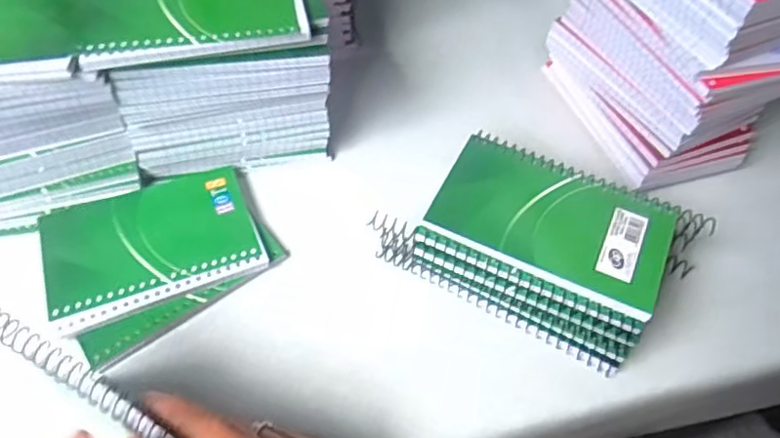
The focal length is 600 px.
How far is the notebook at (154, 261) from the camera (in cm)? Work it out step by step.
Edge pixels: (44, 286), (253, 212)
Real span ≈ 14.3 cm
Apparent span = √((253 − 44)² + (286 − 212)²) = 222 px
Distance = focal length × real span ÷ apparent span = 600 × 14.3 ÷ 222 = 38.6 cm
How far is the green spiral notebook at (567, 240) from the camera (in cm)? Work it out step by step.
Edge pixels: (443, 181), (667, 269)
Real span ≈ 14.2 cm
Apparent span = √((667 − 443)² + (269 − 181)²) = 241 px
Distance = focal length × real span ÷ apparent span = 600 × 14.2 ÷ 241 = 35.4 cm
